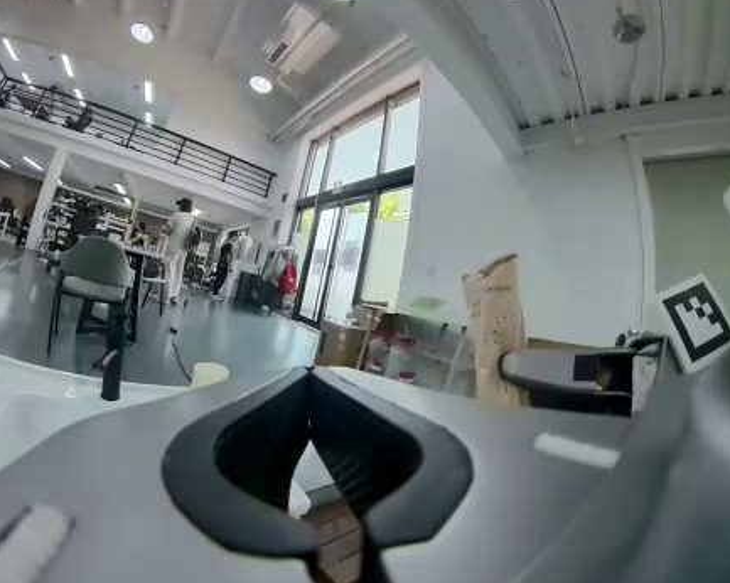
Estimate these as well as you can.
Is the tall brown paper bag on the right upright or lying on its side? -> The brown paper bag is standing upright.
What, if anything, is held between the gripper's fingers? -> Nothing appears to be held between the gripper's fingers.
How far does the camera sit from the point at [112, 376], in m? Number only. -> 0.36
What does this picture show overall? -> It is a wide-angle view past a dark gripper into a bright, high-ceilinged workspace with people, chairs, tall windows and an upper-level railing.
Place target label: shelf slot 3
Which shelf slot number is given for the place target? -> The place target is shelf slot 3.
